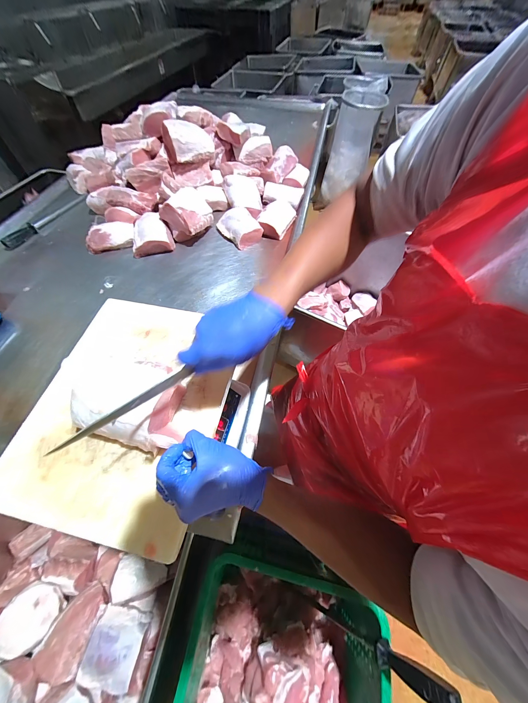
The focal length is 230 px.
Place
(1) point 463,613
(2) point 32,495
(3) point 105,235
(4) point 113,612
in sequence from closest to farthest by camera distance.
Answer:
(1) point 463,613, (2) point 32,495, (4) point 113,612, (3) point 105,235

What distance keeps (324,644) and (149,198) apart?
4.834 feet

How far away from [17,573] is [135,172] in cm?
147.6

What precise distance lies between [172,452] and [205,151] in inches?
44.95

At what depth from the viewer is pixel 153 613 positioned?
65.7 centimetres

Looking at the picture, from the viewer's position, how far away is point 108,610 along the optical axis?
63.4cm

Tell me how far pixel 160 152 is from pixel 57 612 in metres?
1.560

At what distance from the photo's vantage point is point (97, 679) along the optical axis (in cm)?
55.3

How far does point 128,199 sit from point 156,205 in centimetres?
9.5

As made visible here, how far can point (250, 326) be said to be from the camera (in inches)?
10.86

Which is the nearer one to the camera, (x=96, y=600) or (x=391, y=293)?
(x=391, y=293)

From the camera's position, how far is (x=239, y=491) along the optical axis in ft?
0.919

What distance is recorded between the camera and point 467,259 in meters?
0.164

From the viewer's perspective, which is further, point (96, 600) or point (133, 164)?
point (133, 164)

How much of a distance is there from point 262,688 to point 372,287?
153.9 centimetres

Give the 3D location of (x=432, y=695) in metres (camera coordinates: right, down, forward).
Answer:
(0.247, 0.507, 0.346)

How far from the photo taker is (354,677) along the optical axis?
49.7 centimetres

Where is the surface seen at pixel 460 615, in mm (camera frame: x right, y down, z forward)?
(159, 213, 189)

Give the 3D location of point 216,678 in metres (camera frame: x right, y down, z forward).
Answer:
(-0.110, 0.750, 0.539)

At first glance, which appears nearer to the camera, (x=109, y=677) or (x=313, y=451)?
(x=313, y=451)

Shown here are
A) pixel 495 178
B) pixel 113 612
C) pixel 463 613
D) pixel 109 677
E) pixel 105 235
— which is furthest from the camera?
pixel 105 235

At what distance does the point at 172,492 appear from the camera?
26.2 centimetres

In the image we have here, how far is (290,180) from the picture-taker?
99.6 cm
